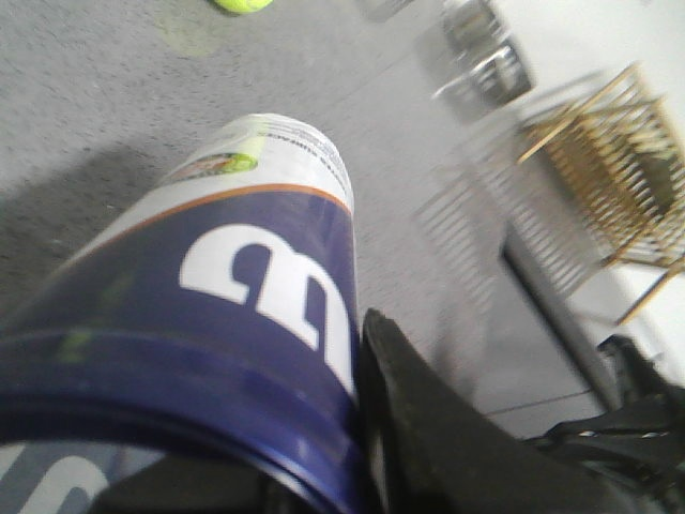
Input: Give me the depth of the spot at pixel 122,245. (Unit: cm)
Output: Around 9.8 centimetres
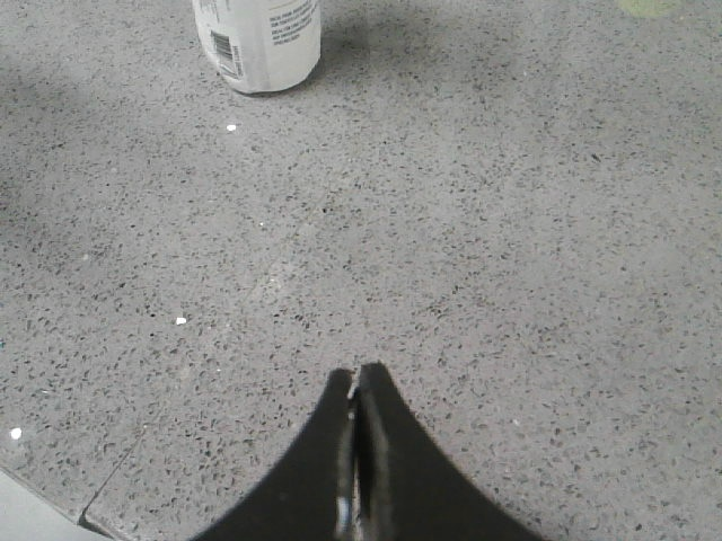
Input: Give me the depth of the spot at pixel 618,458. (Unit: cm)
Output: Around 21.7 centimetres
